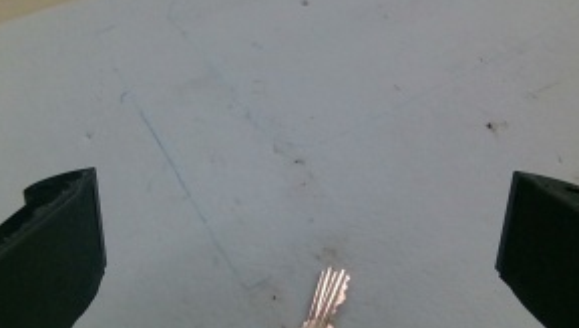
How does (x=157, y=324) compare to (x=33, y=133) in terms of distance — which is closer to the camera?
(x=157, y=324)

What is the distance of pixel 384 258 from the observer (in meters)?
0.21

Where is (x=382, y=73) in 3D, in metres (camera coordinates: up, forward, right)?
(0.058, 0.283, 0.059)

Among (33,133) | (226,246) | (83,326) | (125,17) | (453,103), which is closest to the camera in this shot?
(83,326)

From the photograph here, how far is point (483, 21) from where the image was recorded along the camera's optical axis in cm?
31.8

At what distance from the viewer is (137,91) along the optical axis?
26.4cm

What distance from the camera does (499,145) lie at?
25.3 cm

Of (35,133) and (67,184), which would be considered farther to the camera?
(35,133)

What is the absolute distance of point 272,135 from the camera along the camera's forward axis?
9.83 inches

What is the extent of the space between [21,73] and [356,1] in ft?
0.78

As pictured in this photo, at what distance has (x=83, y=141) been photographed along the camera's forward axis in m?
0.24

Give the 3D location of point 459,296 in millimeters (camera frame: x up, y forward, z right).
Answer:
(-60, 201, 76)

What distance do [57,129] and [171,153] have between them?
0.233ft

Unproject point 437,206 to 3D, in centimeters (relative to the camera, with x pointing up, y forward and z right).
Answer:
(-2.2, 22.8, 7.5)

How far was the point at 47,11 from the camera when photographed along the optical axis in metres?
0.31

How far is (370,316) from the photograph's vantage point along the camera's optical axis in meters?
0.19

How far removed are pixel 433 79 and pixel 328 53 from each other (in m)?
0.07

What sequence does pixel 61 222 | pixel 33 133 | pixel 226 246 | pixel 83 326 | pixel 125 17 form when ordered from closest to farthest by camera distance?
pixel 61 222 < pixel 83 326 < pixel 226 246 < pixel 33 133 < pixel 125 17

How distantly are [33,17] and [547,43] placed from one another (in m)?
0.36

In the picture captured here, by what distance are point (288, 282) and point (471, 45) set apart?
0.684ft

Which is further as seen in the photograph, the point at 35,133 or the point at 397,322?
the point at 35,133

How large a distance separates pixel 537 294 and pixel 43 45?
31.0 cm

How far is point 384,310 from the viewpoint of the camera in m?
0.20
